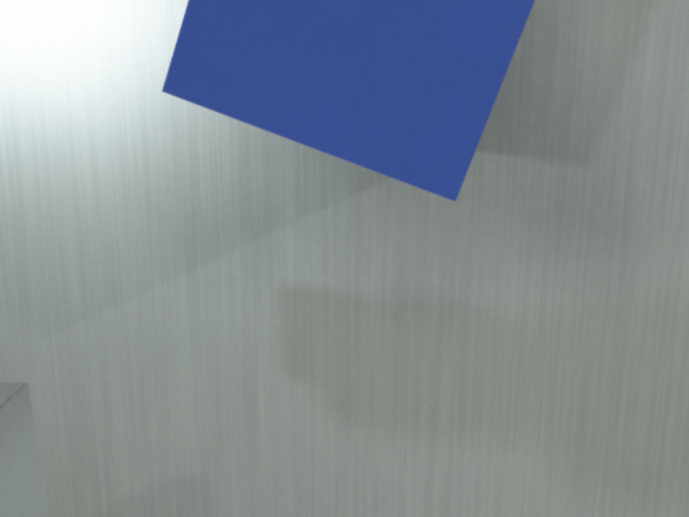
Query: How far does the spot at pixel (601, 30) sit to either side of the jaws? Roughly is fine.
Result: Taken left-right from the claw, the spot at pixel (601, 30) is located 4 cm to the right.
Query: The gripper must shift which way to line up with the spot at pixel (471, 293), left or right?
Result: Horizontally, the spot at pixel (471, 293) is offset from the gripper to the right.
Query: Fingertips to the block at pixel (359, 50), what's the distance? Roughly is fine.
Result: The gap from the gripper tips to the block at pixel (359, 50) is around 6 cm.
Query: Check whether the spot at pixel (647, 383) sits less than 3.4 cm away from the jaw tips.
Result: no
Query: How far ahead of the fingertips, in the direction they point, is the spot at pixel (601, 30)? Roughly is fine.
Result: The forward offset of the spot at pixel (601, 30) from the gripper's fingertips along the tool axis is 6 cm.
Query: if the hand moves 3 cm straight ahead, does it still fall short of the spot at pixel (471, 293)
Result: yes
